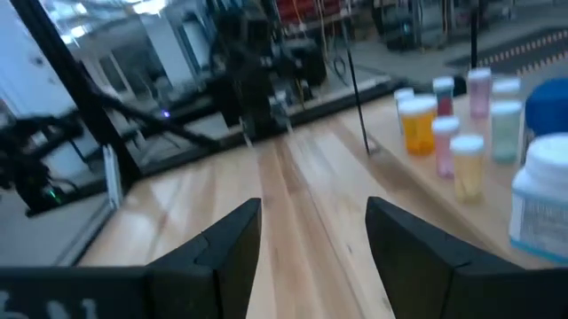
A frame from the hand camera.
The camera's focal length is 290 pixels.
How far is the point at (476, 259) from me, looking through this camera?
approximately 6.0 cm

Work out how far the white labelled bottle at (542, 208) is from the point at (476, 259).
approximately 18.0 cm

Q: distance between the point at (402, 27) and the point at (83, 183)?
approximately 566.4 cm

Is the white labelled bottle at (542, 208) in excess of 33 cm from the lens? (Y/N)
N

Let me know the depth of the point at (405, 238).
approximately 7.4 cm

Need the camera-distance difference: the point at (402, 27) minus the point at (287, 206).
approximately 469.4 cm

